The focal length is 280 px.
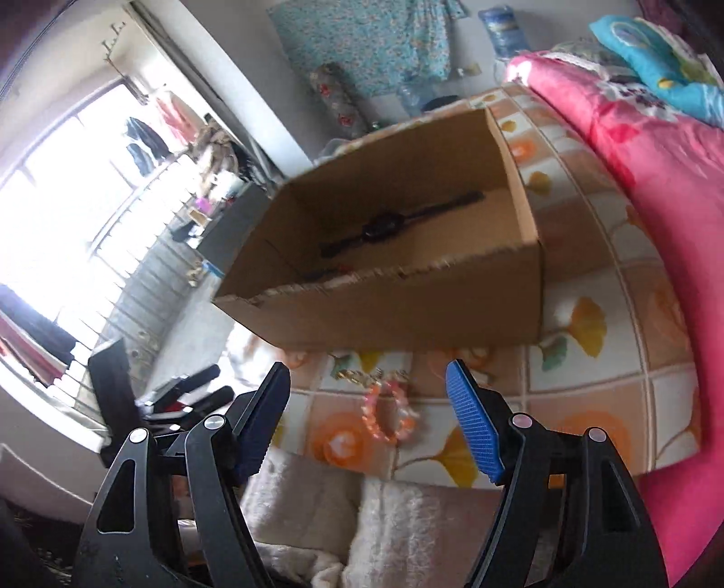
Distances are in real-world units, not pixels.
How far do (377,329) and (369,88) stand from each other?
2231 mm

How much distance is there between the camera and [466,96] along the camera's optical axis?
1633 millimetres

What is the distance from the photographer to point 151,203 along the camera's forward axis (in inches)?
78.09

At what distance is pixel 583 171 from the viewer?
0.886 ft

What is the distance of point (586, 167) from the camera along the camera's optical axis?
270 millimetres

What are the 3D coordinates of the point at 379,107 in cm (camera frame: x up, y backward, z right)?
(152.3, -185.6, 6.6)

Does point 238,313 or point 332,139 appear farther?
point 332,139

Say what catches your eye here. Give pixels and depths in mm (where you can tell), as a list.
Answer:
- open cardboard box (407,311): 213 mm
- pink bead bracelet (388,412)
- black watch (388,223): 398 mm

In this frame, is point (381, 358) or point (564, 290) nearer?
point (564, 290)

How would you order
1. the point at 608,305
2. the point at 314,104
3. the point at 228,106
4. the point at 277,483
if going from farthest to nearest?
the point at 314,104 → the point at 228,106 → the point at 277,483 → the point at 608,305

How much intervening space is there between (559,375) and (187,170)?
323.1cm

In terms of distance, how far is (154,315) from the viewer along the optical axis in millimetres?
2092

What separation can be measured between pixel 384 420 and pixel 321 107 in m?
2.297

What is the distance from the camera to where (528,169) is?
0.335 m

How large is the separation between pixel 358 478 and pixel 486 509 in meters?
0.126

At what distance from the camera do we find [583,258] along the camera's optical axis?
217mm

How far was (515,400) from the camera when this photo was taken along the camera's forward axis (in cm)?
19.5

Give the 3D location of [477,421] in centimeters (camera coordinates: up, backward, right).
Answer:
(-4.0, -7.9, 3.4)
